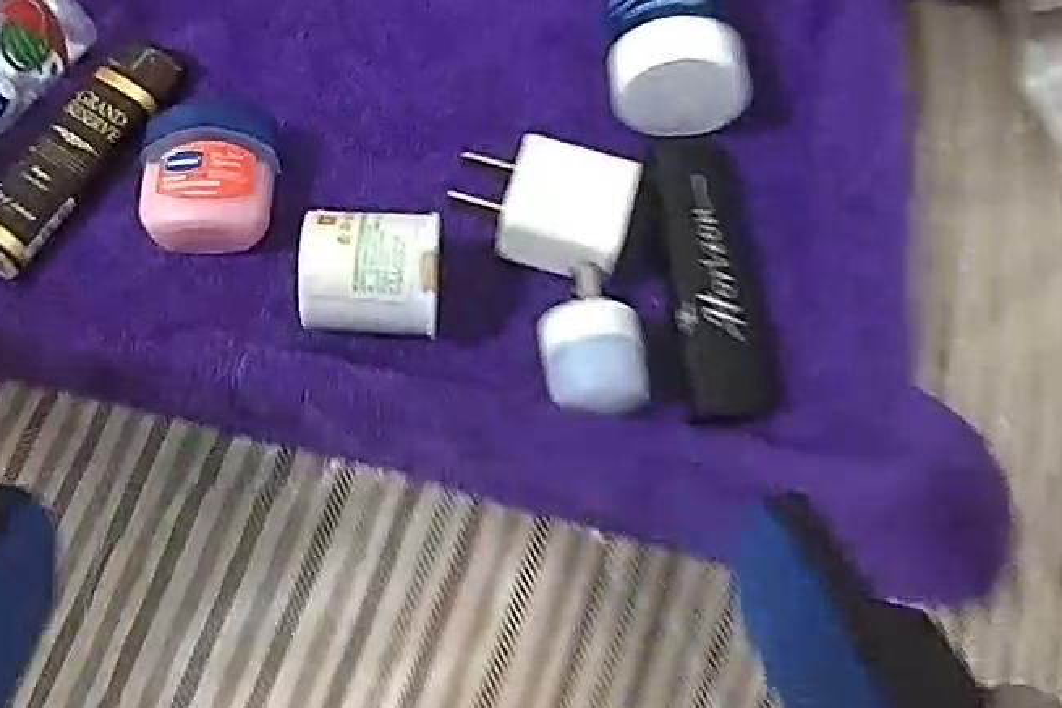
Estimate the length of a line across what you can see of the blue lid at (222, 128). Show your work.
Actual size ≈ 3.3 cm
Edge pixels: (153, 122), (275, 133)
Size in pixels = √((275 − 153)² + (133 − 122)²) = 122 px
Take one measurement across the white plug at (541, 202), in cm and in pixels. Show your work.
Actual size ≈ 3.1 cm
Edge pixels: (524, 266), (559, 141)
Size in pixels = √((559 − 524)² + (266 − 141)²) = 130 px
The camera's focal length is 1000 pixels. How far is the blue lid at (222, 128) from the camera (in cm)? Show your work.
Depth = focal length × actual size ÷ size in pixels = 1000 × 3.3 ÷ 122 = 27.0 cm
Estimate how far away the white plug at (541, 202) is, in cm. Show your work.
Depth = focal length × actual size ÷ size in pixels = 1000 × 3.1 ÷ 130 = 23.8 cm
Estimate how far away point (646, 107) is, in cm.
26.1
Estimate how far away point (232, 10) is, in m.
0.298
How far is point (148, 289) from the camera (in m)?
0.252
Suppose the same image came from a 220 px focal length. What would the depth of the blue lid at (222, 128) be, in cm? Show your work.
Depth = focal length × actual size ÷ size in pixels = 220 × 3.3 ÷ 122 = 6.0 cm
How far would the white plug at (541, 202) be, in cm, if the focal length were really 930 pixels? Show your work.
Depth = focal length × actual size ÷ size in pixels = 930 × 3.1 ÷ 130 = 22.2 cm
